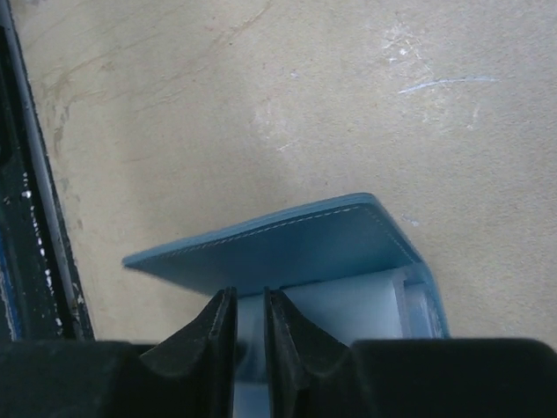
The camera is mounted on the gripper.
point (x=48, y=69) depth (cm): 29.9
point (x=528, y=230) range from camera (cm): 14.9
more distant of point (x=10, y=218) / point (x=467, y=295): point (x=10, y=218)
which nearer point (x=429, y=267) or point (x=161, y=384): point (x=161, y=384)
